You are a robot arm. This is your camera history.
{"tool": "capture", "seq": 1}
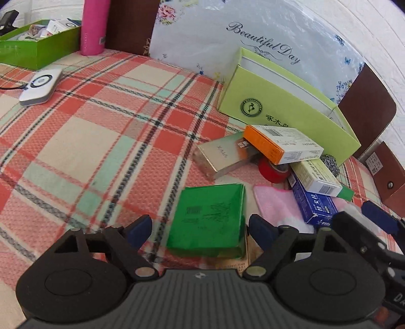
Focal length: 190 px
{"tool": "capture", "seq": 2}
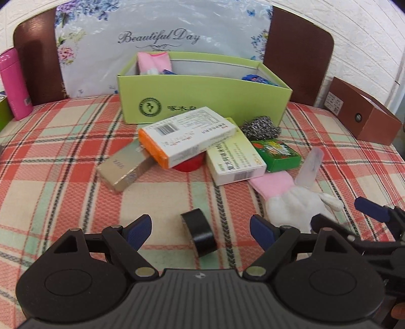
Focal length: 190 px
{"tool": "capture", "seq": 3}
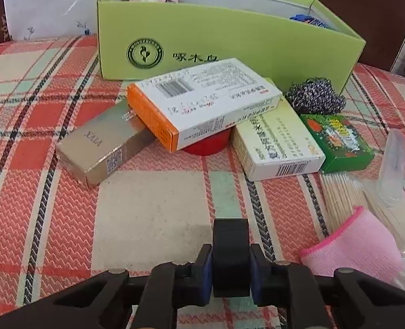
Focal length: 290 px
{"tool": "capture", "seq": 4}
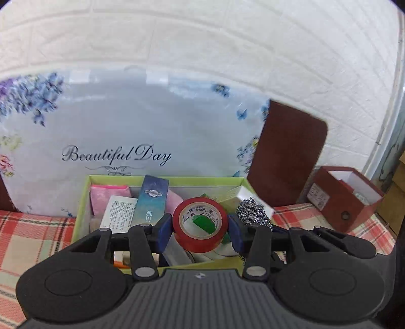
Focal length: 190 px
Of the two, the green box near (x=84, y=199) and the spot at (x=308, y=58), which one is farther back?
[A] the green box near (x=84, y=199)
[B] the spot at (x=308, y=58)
B

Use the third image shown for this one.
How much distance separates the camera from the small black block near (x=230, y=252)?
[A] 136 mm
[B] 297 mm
A

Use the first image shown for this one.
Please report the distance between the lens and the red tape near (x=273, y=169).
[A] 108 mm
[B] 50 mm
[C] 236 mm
C

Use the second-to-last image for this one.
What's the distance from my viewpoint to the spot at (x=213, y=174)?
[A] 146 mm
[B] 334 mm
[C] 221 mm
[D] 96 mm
C

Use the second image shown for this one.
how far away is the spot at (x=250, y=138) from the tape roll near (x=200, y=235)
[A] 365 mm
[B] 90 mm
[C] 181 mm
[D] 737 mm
C

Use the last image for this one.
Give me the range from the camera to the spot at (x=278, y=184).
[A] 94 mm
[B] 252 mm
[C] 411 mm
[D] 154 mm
C

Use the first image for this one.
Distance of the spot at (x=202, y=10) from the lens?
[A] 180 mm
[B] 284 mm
B

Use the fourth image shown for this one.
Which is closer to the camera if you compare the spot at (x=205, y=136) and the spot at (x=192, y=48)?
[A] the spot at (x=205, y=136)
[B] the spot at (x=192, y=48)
B

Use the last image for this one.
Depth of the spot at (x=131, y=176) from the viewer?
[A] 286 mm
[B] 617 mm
A

